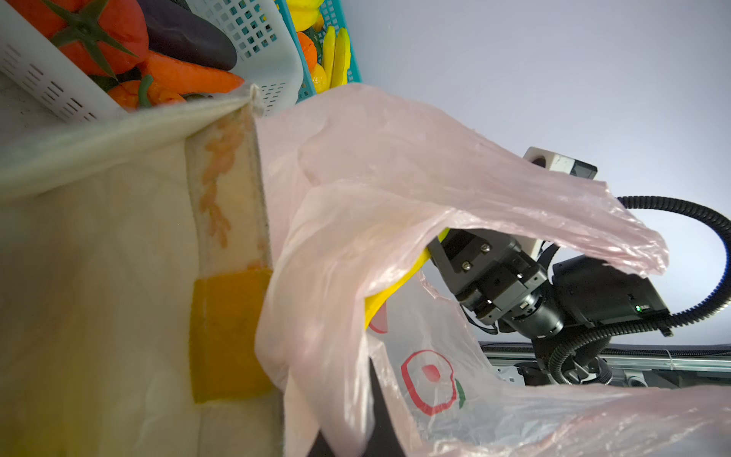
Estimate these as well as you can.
Depth to pixel (303,73), please. Reply in plain English.
Pixel (303,73) has a depth from the camera of 36.3 cm.
Under 81 cm from the camera, pixel (645,16)? Return a boolean.
True
Say which is nearer to the lens: pixel (506,100) or pixel (294,67). Reply in plain English.
Between pixel (506,100) and pixel (294,67), the one that comes first in depth is pixel (294,67).
